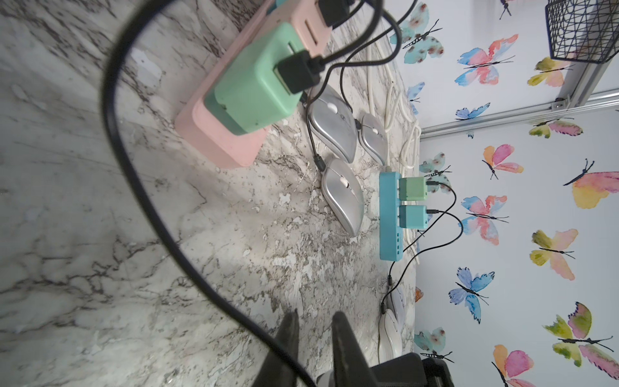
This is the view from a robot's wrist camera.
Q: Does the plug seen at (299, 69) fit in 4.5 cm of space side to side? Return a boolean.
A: True
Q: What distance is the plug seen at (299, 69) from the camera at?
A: Close to 9.3 cm.
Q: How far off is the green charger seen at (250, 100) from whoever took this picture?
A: Roughly 10.2 cm.
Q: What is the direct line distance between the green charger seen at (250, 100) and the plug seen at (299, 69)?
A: Straight line: 2.7 cm.
